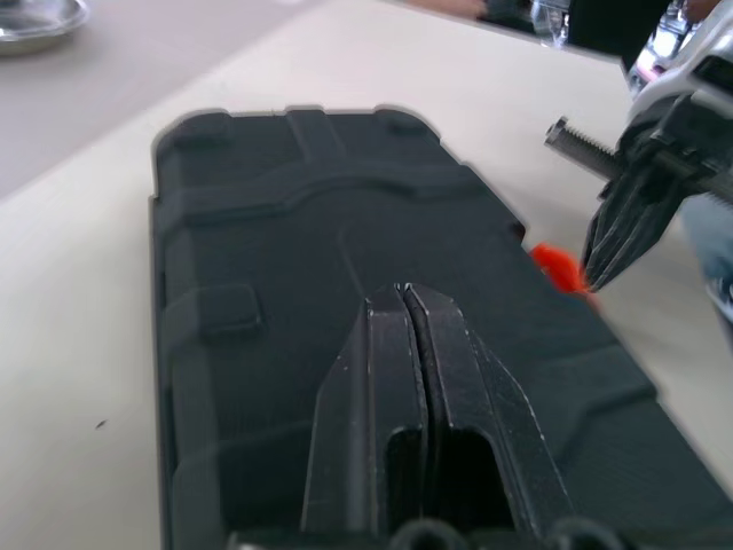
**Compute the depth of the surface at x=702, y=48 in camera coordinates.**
About 22.2 cm.

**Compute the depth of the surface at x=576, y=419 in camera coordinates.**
About 12.7 cm.

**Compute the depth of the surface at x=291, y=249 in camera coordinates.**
About 16.4 cm.

